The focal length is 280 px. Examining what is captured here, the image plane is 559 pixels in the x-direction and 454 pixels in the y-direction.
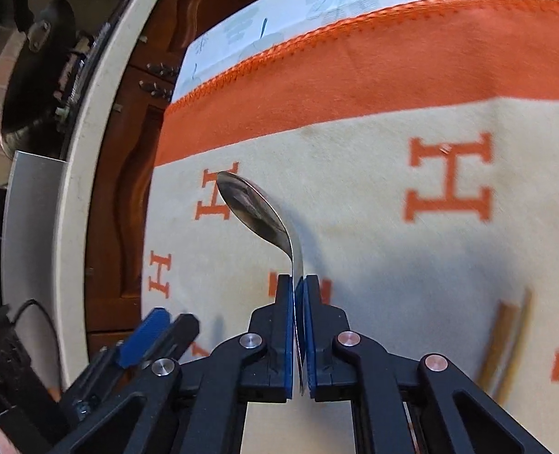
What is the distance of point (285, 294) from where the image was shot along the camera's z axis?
0.112 metres

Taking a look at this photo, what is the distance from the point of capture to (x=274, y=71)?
220 millimetres

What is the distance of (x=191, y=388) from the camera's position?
0.224 ft

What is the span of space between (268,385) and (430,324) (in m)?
0.101

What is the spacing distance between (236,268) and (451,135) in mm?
178

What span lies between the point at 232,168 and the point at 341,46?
13.5cm

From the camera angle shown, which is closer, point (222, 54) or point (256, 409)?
point (256, 409)

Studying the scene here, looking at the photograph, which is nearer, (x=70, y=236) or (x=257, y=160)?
(x=257, y=160)

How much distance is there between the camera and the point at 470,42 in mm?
118

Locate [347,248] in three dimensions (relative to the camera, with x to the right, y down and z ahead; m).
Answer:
(0.040, 0.013, 0.164)

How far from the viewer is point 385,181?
152mm

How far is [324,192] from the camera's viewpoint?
0.178 metres

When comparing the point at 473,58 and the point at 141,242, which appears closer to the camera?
the point at 473,58

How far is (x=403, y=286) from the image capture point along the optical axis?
14.0 cm

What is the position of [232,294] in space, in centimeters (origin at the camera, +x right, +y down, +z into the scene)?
(-3.8, 5.4, 22.1)

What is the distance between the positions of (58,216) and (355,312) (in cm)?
39.5

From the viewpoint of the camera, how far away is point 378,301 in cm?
14.8

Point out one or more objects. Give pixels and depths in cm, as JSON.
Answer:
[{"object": "shiny steel spoon", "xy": [255, 211], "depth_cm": 17.8}, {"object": "cream-and-orange cloth-covered tabletop", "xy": [374, 177], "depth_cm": 15.7}]
